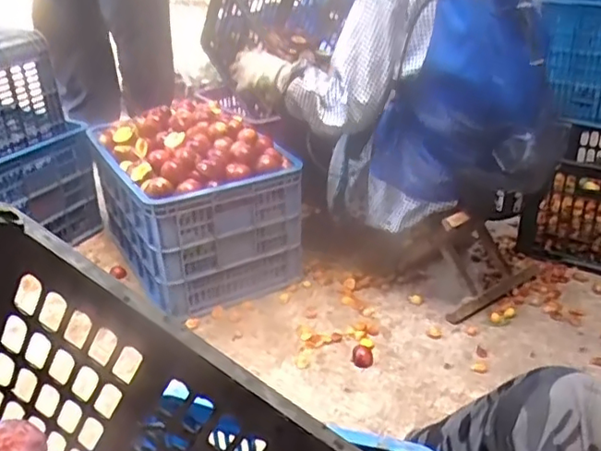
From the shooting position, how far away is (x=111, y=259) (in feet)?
5.36

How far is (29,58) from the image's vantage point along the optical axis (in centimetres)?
144.4

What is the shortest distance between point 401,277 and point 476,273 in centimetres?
20.8

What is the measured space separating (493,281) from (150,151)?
91.2 centimetres

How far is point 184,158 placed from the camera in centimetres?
126.4

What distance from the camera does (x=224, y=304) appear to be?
4.574 feet

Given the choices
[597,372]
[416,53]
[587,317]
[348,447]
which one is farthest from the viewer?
[587,317]

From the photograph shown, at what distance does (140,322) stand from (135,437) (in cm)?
13.5

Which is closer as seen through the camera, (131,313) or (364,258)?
(131,313)

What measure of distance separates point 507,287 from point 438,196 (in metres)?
0.37

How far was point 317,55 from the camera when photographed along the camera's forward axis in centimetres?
191.9

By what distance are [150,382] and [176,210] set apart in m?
0.77

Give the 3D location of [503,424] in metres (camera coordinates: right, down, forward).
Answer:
(0.183, 0.180, 0.544)

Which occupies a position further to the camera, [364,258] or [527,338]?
[364,258]

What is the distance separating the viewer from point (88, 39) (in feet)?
6.09

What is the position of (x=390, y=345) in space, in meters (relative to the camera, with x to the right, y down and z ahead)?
(0.195, 0.260, 1.308)

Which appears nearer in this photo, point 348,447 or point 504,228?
point 348,447

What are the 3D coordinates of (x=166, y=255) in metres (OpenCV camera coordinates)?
(-0.284, 0.064, 1.278)

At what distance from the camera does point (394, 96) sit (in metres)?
1.18

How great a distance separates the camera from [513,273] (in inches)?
61.32

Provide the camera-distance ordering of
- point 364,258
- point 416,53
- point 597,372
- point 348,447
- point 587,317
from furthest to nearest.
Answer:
point 364,258 → point 587,317 → point 597,372 → point 416,53 → point 348,447

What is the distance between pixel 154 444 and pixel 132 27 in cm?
152.0

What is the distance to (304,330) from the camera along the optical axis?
1.31m
